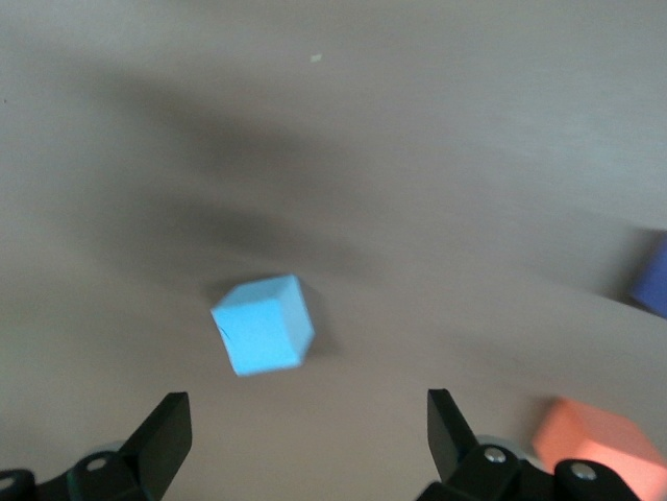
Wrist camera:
Tell me: the surface at x=310, y=356 or the surface at x=383, y=180, which is nearer the camera? Answer: the surface at x=383, y=180
Which is at a greater distance from the camera, the surface at x=400, y=291 or the surface at x=187, y=460? Answer: the surface at x=187, y=460
For this image, determine the depth of the surface at x=107, y=233. Roughly is fine. Answer: 39 centimetres
How far do you reckon the surface at x=335, y=444 is from the surface at x=187, y=460? Roughly is fine. Answer: 18 centimetres
What's the camera's distance to the surface at x=326, y=275? Roughly is fine. Answer: 37 centimetres
how far is the surface at x=310, y=356 from the surface at x=326, y=275 in real life
Roughly is fine. Answer: 9 centimetres
camera to the surface at x=335, y=444 distance pls
Roughly is fine. Answer: 42 centimetres
